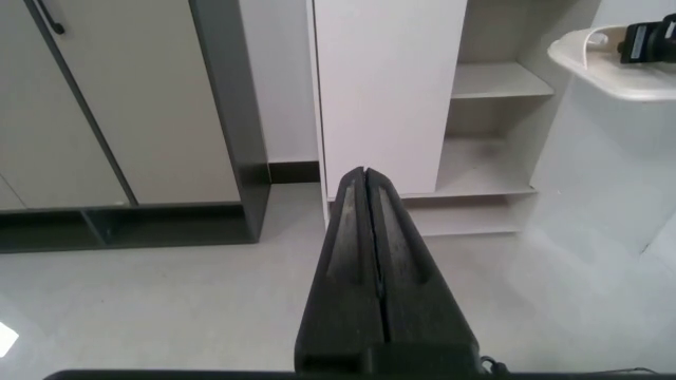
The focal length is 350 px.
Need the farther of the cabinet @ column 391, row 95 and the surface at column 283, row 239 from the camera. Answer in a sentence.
Comparing the surface at column 283, row 239 and the cabinet @ column 391, row 95, the more distant object is the surface at column 283, row 239.
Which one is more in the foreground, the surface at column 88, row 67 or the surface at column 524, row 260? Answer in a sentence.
In the depth comparison of the surface at column 88, row 67 and the surface at column 524, row 260, the closer one is the surface at column 88, row 67.
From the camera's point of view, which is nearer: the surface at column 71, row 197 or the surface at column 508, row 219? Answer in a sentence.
In this photo, of the surface at column 71, row 197 and the surface at column 508, row 219, the one closer to the camera is the surface at column 71, row 197.
